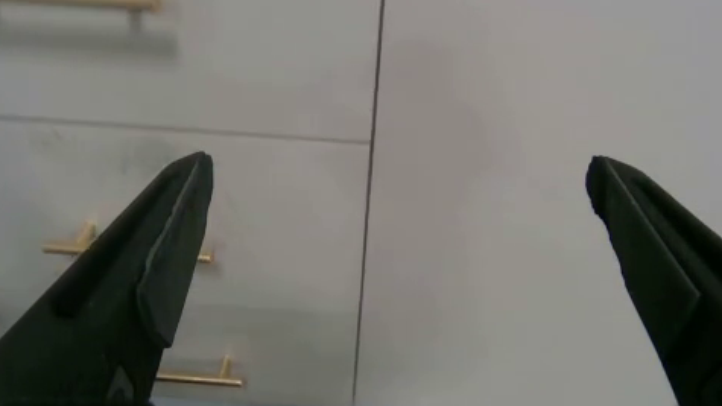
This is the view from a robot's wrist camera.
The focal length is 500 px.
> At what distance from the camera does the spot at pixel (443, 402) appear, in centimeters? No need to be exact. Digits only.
70
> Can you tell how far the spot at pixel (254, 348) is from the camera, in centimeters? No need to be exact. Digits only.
59
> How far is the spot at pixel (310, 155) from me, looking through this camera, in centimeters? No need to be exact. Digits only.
37
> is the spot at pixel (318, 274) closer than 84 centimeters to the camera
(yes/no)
yes
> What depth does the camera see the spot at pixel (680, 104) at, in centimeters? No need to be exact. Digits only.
32
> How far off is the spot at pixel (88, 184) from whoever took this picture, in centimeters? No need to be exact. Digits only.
40
